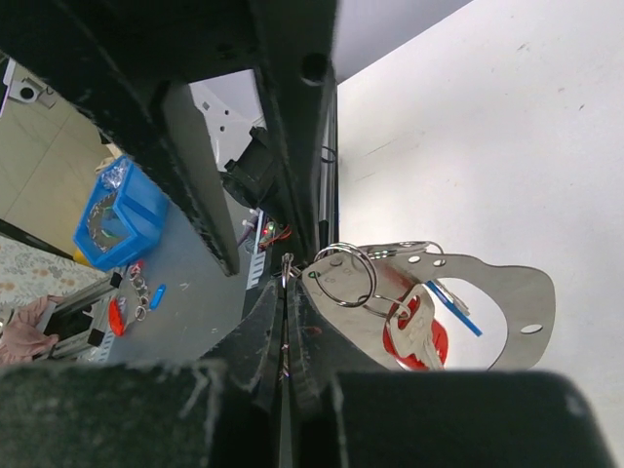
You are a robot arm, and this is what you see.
(1) What's the range from the camera to point (536, 152), in cm? Round it. Reply in plain English.
Solution: The depth is 41 centimetres.
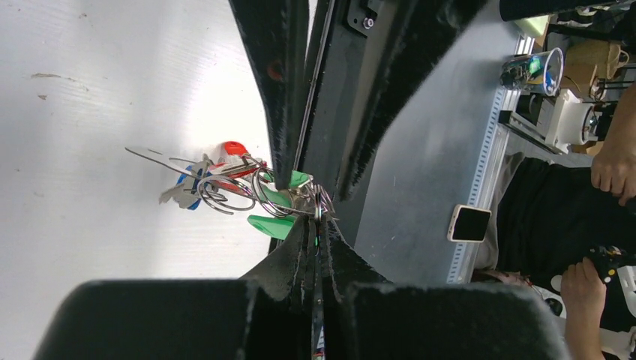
(2) What's the range from the camera to point (442, 27), in cm? Round it. Reply in plain English.
Solution: The depth is 8 centimetres.
